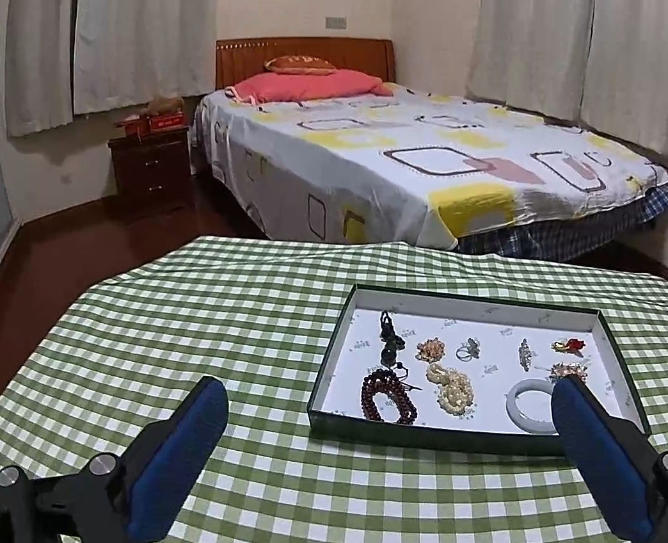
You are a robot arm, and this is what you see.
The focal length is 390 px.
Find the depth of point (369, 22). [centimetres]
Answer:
The distance from the camera to point (369, 22) is 255.0 cm.
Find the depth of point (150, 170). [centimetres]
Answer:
The distance from the camera to point (150, 170) is 197.2 cm.
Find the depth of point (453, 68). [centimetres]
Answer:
The distance from the camera to point (453, 68) is 225.9 cm.
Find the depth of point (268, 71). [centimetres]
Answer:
The distance from the camera to point (268, 71) is 225.3 cm.
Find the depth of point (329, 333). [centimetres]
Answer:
The distance from the camera to point (329, 333) is 47.4 cm.
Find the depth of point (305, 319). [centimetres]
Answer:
The distance from the camera to point (305, 319) is 50.0 cm.
